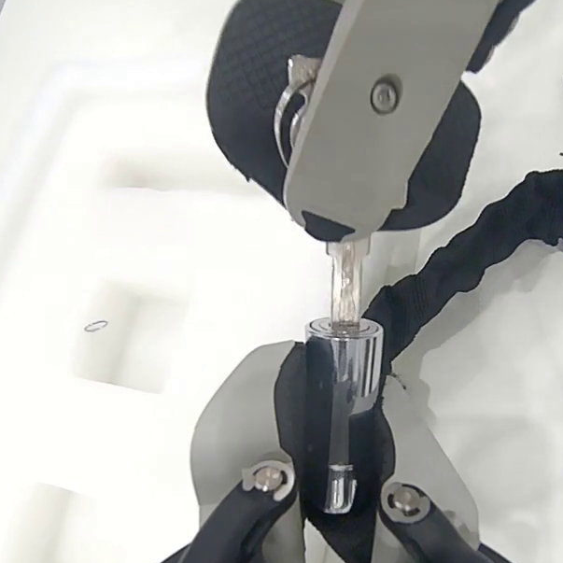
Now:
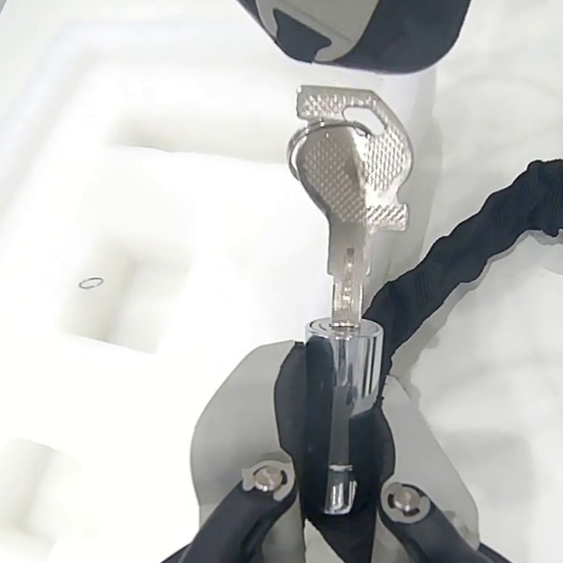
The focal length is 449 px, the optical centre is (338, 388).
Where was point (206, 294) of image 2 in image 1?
[206, 333]
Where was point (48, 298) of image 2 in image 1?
[56, 342]
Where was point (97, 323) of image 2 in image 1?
[104, 366]
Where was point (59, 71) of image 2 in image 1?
[50, 114]
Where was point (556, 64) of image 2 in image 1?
[540, 71]
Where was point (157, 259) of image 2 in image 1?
[157, 297]
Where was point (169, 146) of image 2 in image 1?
[161, 183]
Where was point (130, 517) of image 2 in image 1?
[148, 553]
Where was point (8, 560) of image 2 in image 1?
out of view
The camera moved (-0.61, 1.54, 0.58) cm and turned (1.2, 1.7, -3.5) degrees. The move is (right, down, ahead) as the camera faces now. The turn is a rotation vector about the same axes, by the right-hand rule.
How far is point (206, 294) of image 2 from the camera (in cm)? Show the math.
Match in image 1: (206, 333)
Lens distortion: small
With the camera's turn undone = (206, 333) rotated by (-1.2, -1.7, 3.5) degrees = (195, 334)
Shift in y = 334 - 294 = 40 px
Pixels from centre = 334 - 388 = -54 px
Depth = (focal length · move down - pixels from centre · move ahead) / shift = (449 · 1.54 - (-54) · 0.58) / 40 = (691.46 - (-31.32)) / 40 = 722.78 / 40 = 18.1 cm
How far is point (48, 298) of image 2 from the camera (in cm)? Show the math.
Match in image 1: (56, 342)
Lens distortion: too large to triangulate
Depth ≈ 19.9 cm
